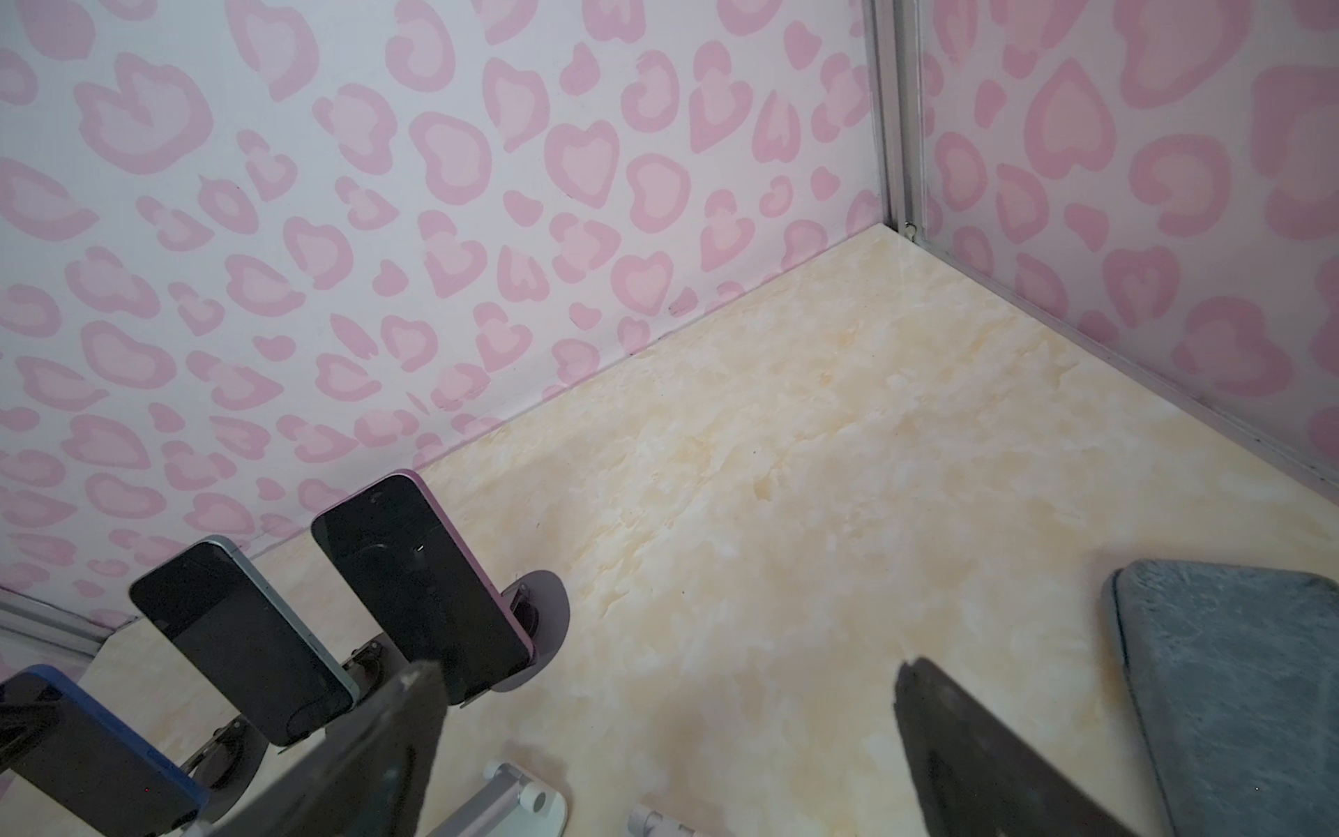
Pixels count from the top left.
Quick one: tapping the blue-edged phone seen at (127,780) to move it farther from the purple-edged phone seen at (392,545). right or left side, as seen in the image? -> right
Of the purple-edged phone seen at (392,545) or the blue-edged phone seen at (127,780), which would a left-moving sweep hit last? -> the blue-edged phone
